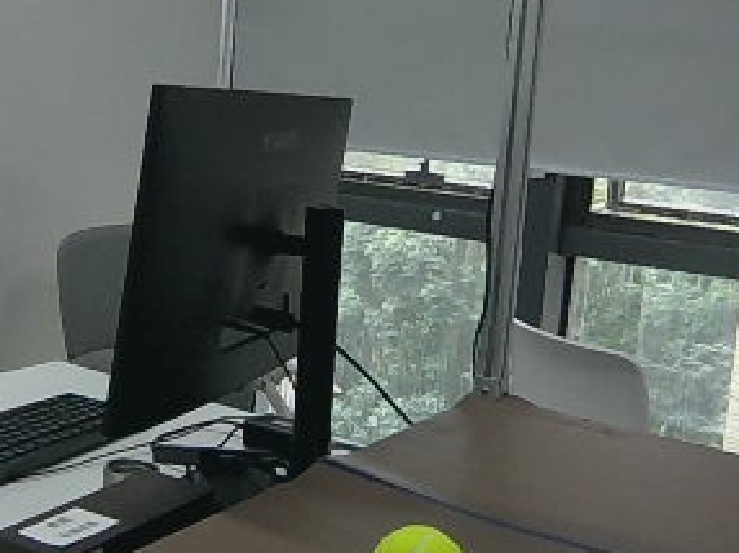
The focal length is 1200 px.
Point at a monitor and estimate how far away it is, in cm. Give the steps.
Location: (233, 246)
Edges: (219, 400), (246, 91)
Size in pixels = √((246 − 219)² + (400 − 91)²) = 310 px
True size ≈ 30.3 cm
Depth = focal length × true size ÷ size in pixels = 1200 × 30.3 ÷ 310 = 117.3 cm
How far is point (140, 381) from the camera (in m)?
1.046
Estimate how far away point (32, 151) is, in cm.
249.6
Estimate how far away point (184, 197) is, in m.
1.068
